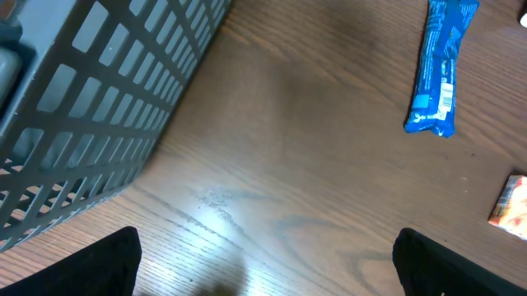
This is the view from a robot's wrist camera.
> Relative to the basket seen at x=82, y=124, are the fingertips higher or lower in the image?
The fingertips are lower in the image.
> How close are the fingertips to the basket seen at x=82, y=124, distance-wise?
144 millimeters, roughly.
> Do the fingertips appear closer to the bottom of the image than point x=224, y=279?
No.
